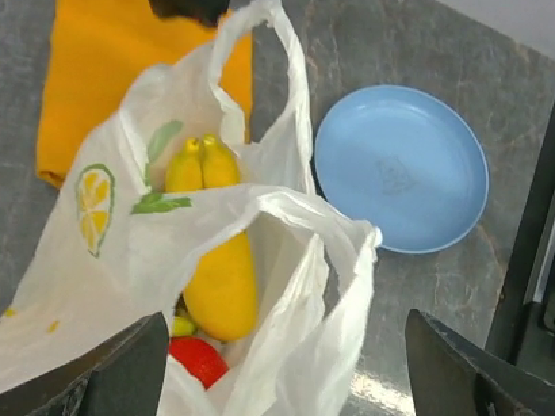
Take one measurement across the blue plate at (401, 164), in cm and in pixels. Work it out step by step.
Physical size ≈ 20.0 cm
Edge pixels: (334, 108), (474, 225)
Size in the image = √((474 - 334)² + (225 - 108)²) = 182 px
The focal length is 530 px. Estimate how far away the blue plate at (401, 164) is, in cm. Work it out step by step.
Distance = focal length · physical size / size in the image = 530 · 20.0 / 182 = 58.2 cm
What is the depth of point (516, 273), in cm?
59.8
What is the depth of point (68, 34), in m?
0.563
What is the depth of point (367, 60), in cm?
64.2
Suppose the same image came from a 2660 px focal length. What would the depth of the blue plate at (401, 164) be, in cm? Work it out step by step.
Distance = focal length · physical size / size in the image = 2660 · 20.0 / 182 = 292.3 cm
